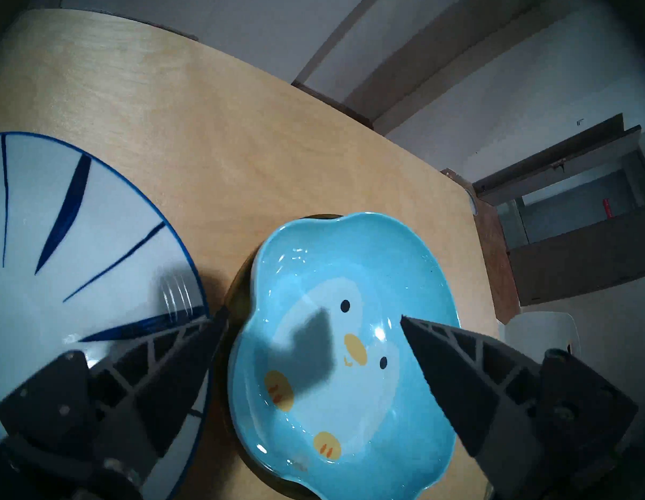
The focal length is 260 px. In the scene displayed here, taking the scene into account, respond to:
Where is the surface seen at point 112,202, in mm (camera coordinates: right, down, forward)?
(-108, -24, 119)

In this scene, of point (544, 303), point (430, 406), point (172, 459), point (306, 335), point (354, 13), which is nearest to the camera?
point (172, 459)

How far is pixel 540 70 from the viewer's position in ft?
4.095

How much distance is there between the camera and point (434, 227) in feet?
1.271

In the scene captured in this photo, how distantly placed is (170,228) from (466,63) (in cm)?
189.6

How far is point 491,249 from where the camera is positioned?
291.9 cm

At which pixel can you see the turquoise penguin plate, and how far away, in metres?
(348, 356), 0.216 metres

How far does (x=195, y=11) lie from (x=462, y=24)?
4.641ft

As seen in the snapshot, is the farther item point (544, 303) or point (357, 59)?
point (544, 303)

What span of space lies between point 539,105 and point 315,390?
7.848ft

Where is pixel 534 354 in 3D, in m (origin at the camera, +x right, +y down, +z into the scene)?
(1.066, 0.526, 1.138)

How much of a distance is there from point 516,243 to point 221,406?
512.7cm

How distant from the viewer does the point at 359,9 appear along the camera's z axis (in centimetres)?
111.9

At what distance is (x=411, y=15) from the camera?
1.153 meters

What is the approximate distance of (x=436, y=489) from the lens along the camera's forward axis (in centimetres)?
24.5

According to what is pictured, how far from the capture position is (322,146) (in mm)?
275

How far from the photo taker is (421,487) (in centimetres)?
16.5

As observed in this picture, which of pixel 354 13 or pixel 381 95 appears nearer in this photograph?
pixel 354 13
